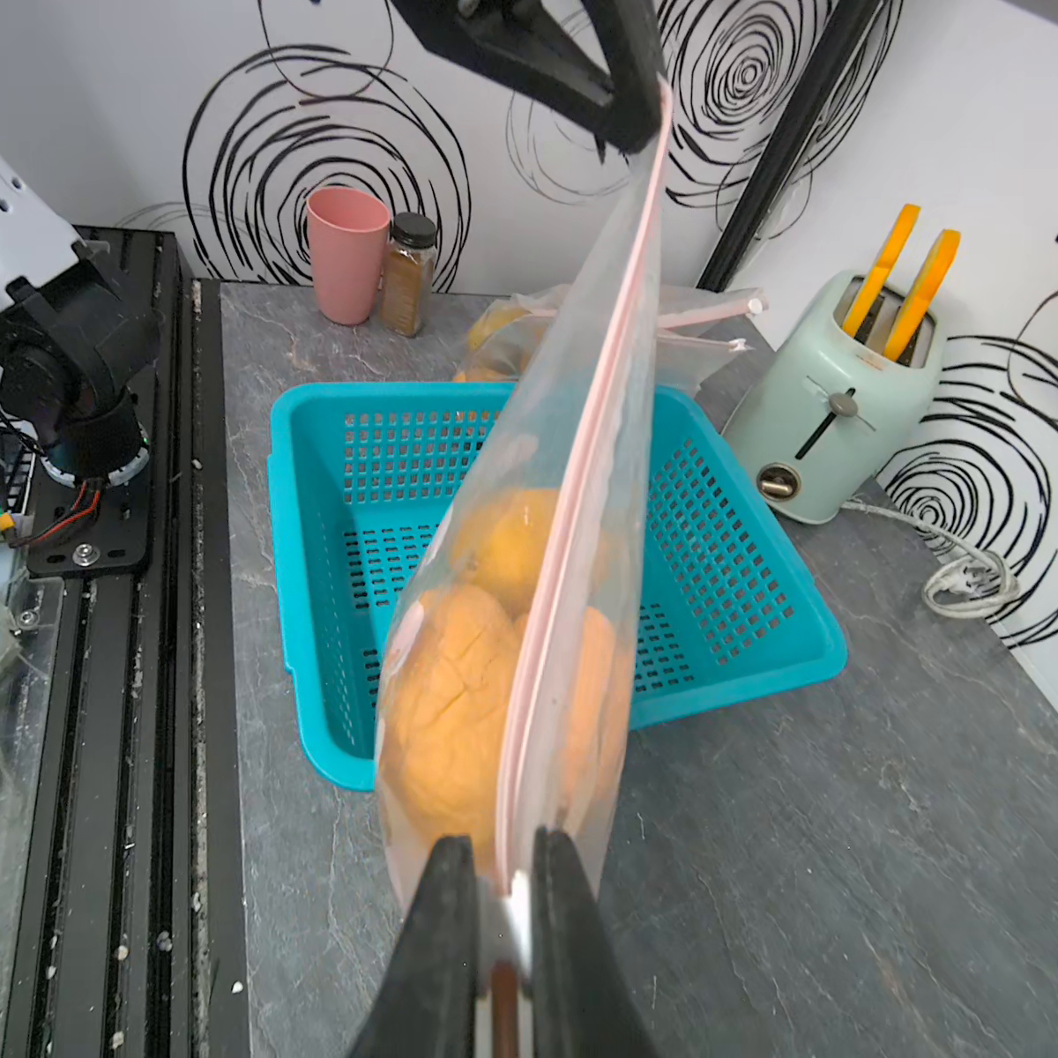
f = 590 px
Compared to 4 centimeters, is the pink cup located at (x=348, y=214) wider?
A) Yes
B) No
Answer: A
